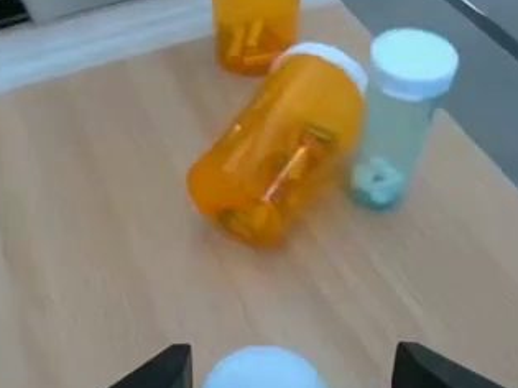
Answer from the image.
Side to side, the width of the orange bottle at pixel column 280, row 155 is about 43 millimeters.
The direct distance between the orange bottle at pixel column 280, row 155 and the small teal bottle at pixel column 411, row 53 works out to 52 millimeters.
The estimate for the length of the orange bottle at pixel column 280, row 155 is 78 millimeters.
